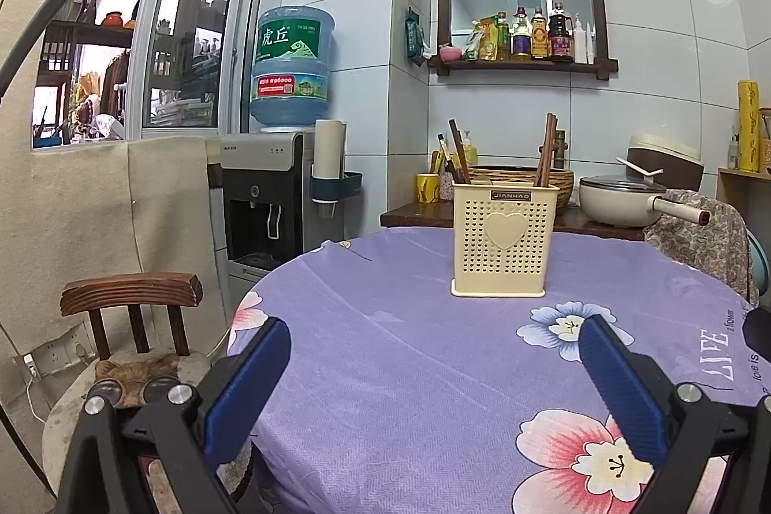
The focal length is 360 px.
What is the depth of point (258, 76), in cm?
93.2
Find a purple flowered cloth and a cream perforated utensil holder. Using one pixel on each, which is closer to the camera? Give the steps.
Purple flowered cloth: pixel (448, 432), depth ≈ 22.3 cm
Cream perforated utensil holder: pixel (502, 226), depth ≈ 45.5 cm
Depths: 22.3 < 45.5
Closer: purple flowered cloth
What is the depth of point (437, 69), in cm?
138.7
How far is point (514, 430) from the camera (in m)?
0.22
